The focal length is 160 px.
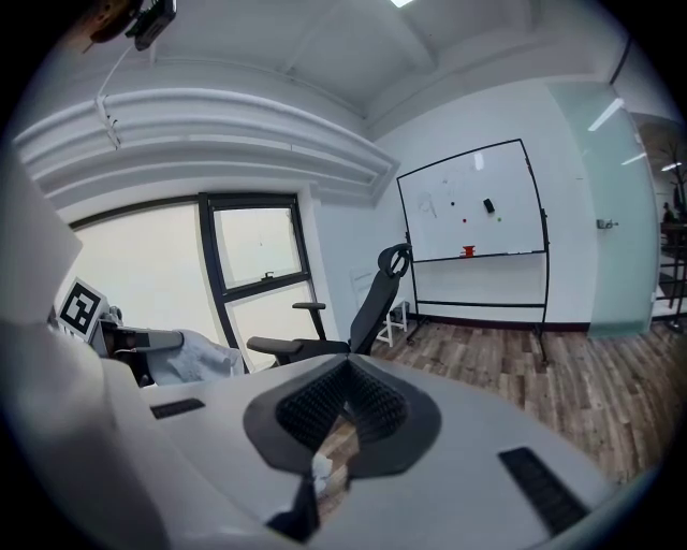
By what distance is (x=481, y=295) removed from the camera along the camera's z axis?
1.365 m

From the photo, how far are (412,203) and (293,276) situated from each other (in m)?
1.391

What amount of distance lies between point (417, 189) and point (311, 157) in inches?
41.41

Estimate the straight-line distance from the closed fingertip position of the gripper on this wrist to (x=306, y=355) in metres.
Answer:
0.987

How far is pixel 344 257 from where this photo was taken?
5.626 feet

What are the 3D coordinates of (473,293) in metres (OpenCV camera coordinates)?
(1.307, 0.188, 1.419)

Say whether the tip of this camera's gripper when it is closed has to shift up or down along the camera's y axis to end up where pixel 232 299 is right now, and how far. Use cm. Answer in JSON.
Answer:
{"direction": "down", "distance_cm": 14.5}

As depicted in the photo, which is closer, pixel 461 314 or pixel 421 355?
pixel 421 355

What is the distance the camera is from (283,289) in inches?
61.83

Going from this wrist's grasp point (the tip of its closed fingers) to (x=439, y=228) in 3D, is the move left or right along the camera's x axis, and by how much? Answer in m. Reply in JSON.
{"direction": "right", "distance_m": 0.846}

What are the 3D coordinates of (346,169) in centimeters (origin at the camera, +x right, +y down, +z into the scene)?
(-1.0, -123.8, 169.2)

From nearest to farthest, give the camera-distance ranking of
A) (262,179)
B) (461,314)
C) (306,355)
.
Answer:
1. (306,355)
2. (262,179)
3. (461,314)

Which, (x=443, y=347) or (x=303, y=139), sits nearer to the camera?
(x=303, y=139)

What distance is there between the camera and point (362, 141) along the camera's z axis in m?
1.209

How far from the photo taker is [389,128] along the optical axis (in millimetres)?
1643

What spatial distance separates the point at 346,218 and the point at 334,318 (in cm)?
109.3

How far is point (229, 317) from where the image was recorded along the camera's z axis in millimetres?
1157

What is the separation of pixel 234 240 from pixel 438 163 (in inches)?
76.19

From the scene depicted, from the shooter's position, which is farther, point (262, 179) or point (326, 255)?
point (326, 255)

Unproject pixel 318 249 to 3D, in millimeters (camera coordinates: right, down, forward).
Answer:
(-272, -244, 1508)

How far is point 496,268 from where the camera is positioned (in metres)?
1.215

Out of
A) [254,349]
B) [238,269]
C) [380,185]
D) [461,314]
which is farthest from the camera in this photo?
[380,185]

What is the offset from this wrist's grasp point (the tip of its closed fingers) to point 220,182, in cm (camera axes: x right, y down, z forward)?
(-95.4, -76.4, 84.1)

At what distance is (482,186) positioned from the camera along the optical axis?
974 millimetres

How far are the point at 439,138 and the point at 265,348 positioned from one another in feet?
7.516

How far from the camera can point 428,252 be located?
1.455 metres

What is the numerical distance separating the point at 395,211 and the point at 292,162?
129.0 centimetres
